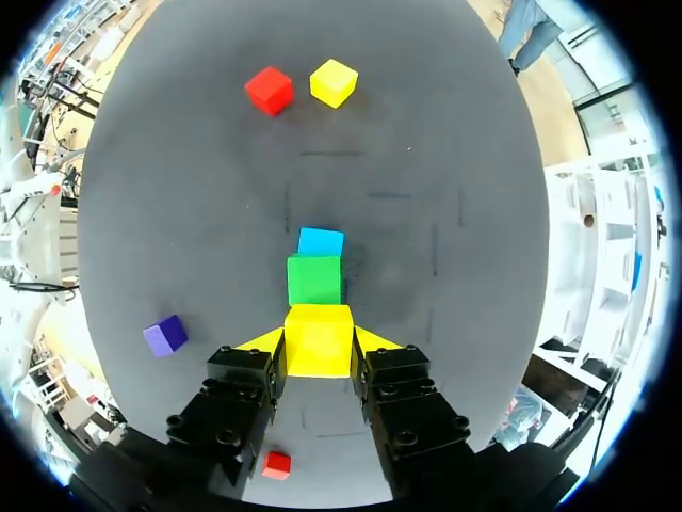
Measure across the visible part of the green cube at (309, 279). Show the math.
True size ≈ 3.0 cm
Endpoints: (288, 279), (341, 279)
Size in the image = 341 − 288 = 53 px
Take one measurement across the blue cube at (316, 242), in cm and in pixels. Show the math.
True size ≈ 2.9 cm
Endpoints: (300, 240), (342, 246)
Size in the image = √((342 − 300)² + (246 − 240)²) = 42 px
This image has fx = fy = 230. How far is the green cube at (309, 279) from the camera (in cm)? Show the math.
Distance = focal length × true size ÷ size in the image = 230 × 3.0 ÷ 53 = 13.0 cm
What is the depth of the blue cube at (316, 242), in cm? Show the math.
Distance = focal length × true size ÷ size in the image = 230 × 2.9 ÷ 42 = 15.9 cm
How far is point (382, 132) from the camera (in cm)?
18.0
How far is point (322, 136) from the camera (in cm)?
17.9
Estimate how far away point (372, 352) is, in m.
0.077
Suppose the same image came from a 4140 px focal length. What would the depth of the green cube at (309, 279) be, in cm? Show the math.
Distance = focal length × true size ÷ size in the image = 4140 × 3.0 ÷ 53 = 234.3 cm
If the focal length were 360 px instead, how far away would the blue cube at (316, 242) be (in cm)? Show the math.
Distance = focal length × true size ÷ size in the image = 360 × 2.9 ÷ 42 = 24.9 cm
